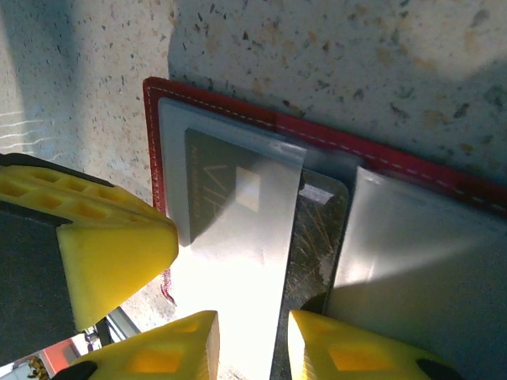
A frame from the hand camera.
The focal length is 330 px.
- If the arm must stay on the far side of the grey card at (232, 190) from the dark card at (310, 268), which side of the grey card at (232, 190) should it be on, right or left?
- Left
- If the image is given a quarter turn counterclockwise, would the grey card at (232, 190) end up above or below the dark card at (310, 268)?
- Below
